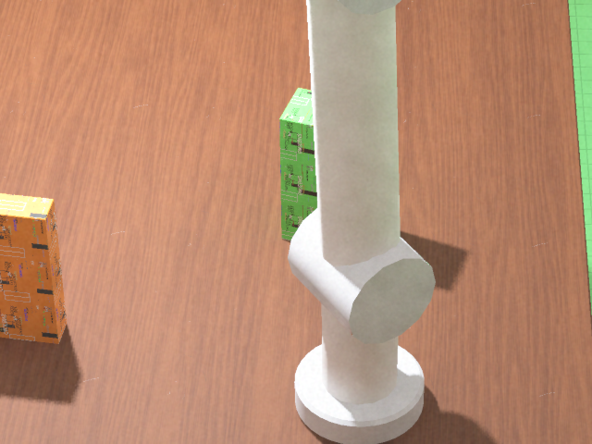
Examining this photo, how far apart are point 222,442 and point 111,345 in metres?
0.192

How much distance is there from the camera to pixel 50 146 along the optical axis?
2621 mm

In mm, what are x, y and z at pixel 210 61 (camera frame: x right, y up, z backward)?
(-108, 203, -2752)

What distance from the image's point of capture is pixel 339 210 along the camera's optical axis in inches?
81.40

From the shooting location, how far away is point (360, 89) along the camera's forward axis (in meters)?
1.965

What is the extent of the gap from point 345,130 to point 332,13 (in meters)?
0.131

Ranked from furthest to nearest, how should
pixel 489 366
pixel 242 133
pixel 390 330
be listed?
pixel 242 133 → pixel 489 366 → pixel 390 330

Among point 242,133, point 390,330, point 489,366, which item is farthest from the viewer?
point 242,133

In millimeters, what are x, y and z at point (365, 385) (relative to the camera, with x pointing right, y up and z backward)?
(71, -166, -2215)

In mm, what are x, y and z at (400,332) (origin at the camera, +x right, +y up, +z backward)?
(104, -110, -2164)

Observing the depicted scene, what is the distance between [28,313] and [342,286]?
1.317 feet

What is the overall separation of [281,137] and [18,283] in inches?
13.05

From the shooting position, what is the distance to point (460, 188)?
2.553 meters

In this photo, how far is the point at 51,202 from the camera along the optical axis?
226.2 cm

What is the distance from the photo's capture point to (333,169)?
6.683ft

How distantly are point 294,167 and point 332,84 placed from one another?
449 millimetres

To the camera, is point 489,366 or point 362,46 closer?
point 362,46

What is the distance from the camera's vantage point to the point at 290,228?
2470 millimetres

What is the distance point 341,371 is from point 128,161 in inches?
20.20

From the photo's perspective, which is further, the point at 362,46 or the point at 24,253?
the point at 24,253

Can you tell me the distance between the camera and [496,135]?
2.630 m

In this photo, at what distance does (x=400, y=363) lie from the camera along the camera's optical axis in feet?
7.469
